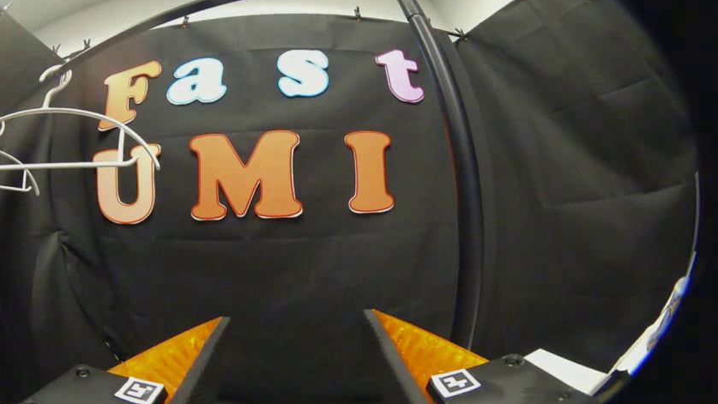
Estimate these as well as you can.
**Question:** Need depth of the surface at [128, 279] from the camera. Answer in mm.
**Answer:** 706 mm

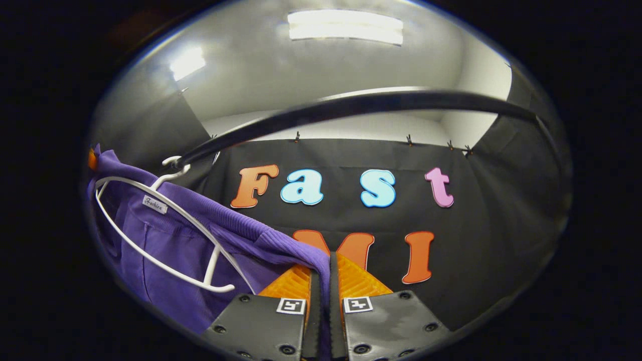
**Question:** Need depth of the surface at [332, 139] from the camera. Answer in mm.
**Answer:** 1016 mm

